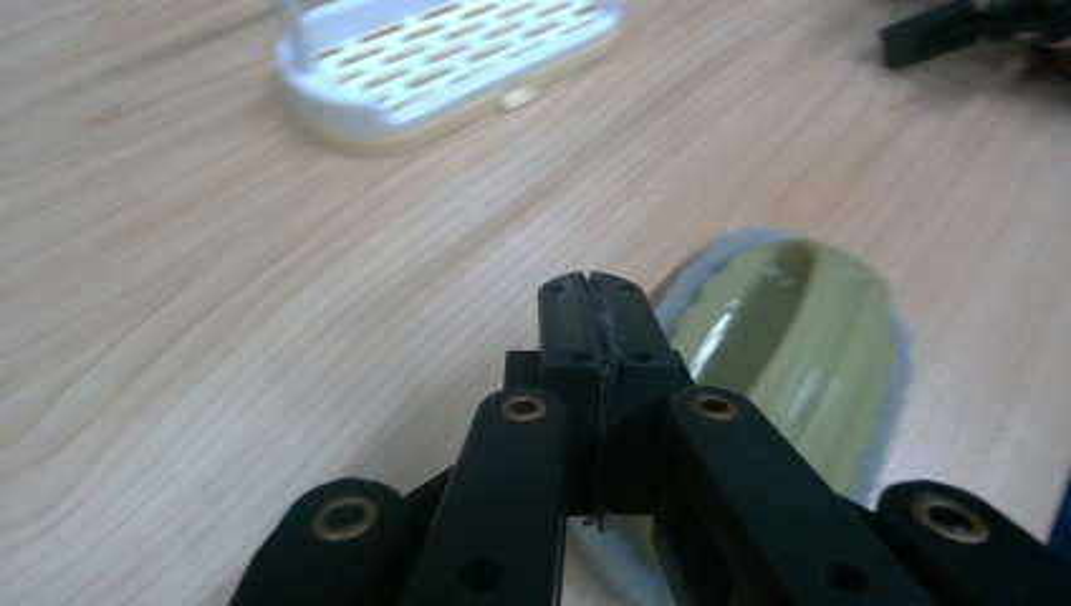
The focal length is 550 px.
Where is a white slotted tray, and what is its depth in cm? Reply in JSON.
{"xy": [395, 69], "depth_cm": 22.9}
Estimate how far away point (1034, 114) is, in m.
0.28
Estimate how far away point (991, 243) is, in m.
0.23
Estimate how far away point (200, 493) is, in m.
0.15
